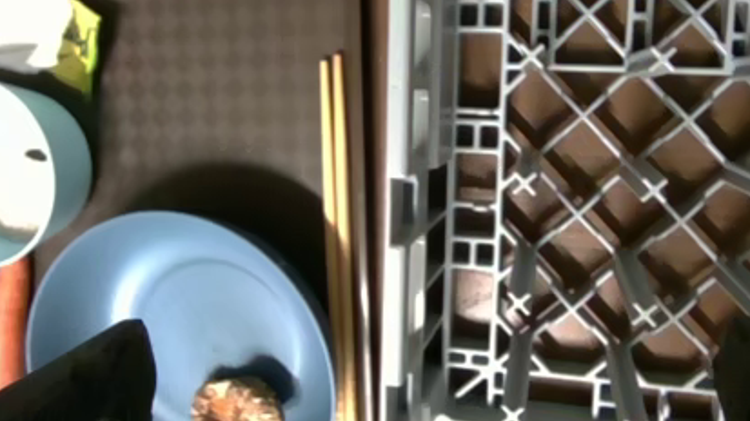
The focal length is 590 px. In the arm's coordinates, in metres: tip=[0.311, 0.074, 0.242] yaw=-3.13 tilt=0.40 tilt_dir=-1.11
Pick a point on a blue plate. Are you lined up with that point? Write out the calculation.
Blue plate: at (160, 267)
Going straight down, the gripper lands at: (519, 184)
Offset right in the picture ≈ -0.232 m
Offset up in the picture ≈ -0.061 m
Picture right, in the arm's axes = (cos(yaw), sin(yaw)) = (cos(-3.13), sin(-3.13)) = (-1.000, -0.012)
Picture up, in the arm's axes = (-sin(yaw), cos(yaw)) = (0.012, -1.000)
Move = offset right · picture right + offset up · picture up = -0.232 · (-1.000, -0.012) + (-0.061) · (0.012, -1.000) = (0.231, 0.064) m
Target = tip + move = (0.311, 0.074) + (0.231, 0.064) = (0.542, 0.138) m
Distance to move = √(0.231² + 0.064²) = 0.240 m
Lined up (within 0.02 m)? 0.240 ≥ 0.02, so no
